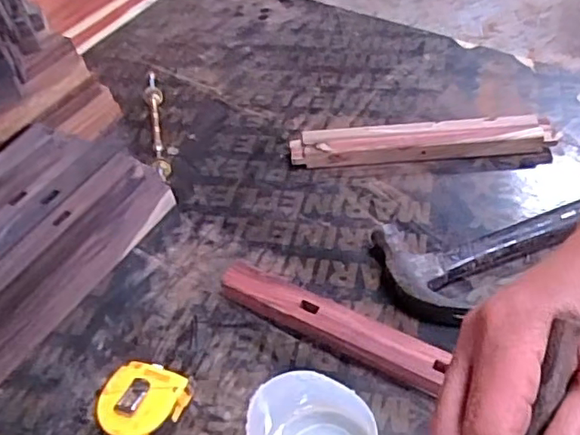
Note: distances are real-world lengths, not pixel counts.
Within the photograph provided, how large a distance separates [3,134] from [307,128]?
34.9 centimetres

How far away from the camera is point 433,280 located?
57.2 cm

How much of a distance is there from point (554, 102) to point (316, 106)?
0.309m

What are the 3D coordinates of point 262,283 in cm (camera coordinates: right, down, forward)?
(-2.6, 6.4, 58.6)

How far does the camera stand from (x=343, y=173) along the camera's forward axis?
0.707 m

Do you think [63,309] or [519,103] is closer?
[63,309]

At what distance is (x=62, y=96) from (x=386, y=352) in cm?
47.7

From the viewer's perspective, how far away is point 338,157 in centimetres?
70.7

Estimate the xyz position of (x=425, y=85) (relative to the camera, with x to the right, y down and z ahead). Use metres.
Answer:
(0.184, -0.179, 0.790)

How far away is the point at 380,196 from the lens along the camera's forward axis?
26.72 inches

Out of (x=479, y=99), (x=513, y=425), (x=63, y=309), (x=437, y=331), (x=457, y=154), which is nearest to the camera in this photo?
(x=513, y=425)

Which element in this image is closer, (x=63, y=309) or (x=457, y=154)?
(x=63, y=309)

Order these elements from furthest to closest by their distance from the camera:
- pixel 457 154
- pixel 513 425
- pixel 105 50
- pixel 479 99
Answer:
pixel 105 50, pixel 479 99, pixel 457 154, pixel 513 425

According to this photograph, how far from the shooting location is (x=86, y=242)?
2.033 ft

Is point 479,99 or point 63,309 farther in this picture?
point 479,99

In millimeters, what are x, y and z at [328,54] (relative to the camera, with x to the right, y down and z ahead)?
(57, -239, 864)

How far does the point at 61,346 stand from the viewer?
60.8cm

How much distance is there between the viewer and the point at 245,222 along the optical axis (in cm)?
68.0

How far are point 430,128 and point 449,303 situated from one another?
23.4 cm

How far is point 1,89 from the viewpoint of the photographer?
2.028 feet

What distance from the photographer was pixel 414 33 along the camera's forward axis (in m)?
0.865

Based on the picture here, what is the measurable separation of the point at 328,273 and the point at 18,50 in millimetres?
401

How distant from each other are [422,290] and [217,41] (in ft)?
1.757
